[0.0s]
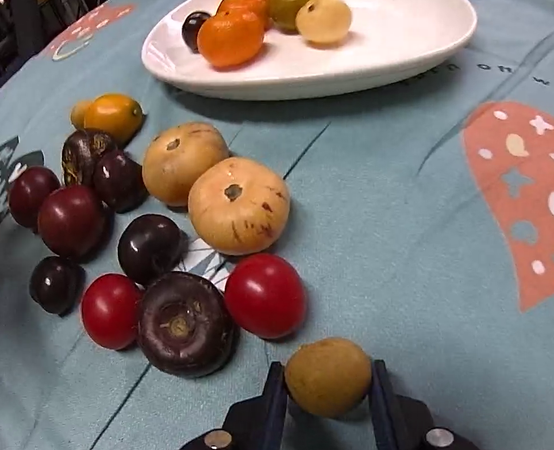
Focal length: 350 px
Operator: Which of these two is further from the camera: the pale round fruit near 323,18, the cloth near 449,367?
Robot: I think the pale round fruit.
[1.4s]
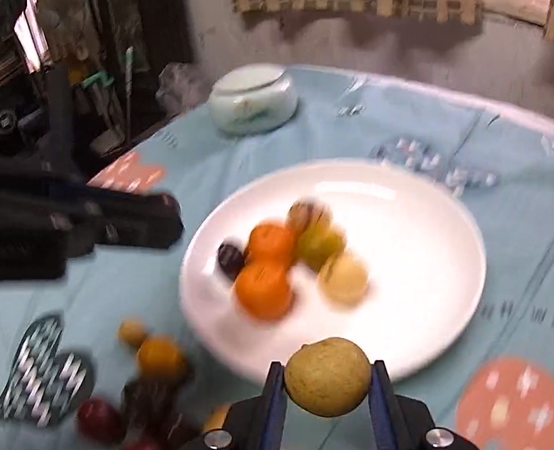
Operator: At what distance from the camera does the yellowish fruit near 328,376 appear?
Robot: 9.9 centimetres.
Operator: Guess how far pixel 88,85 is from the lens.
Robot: I'd say 153.5 centimetres.
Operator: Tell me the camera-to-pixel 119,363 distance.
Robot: 27.5 centimetres, roughly.
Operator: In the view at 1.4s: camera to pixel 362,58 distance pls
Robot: Somewhere near 110.2 centimetres.
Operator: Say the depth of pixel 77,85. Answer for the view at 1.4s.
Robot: The depth is 210.1 centimetres.
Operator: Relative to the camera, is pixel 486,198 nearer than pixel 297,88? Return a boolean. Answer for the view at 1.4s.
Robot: True
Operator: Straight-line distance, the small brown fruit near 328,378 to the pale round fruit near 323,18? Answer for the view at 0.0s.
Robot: Just about 22.2 centimetres.
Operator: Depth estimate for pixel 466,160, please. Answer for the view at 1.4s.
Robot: About 40.3 centimetres.
